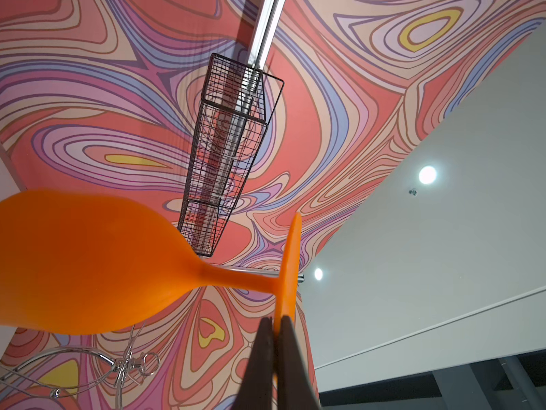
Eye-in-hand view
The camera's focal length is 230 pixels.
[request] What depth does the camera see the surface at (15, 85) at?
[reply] 40.8 centimeters.
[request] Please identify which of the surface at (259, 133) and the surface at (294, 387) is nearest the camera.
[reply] The surface at (294, 387).
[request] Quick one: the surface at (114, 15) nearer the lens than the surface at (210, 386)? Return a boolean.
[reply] True
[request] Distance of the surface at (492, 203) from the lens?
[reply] 132.6 centimeters.
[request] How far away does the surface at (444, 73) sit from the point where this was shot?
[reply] 48.8 centimeters.
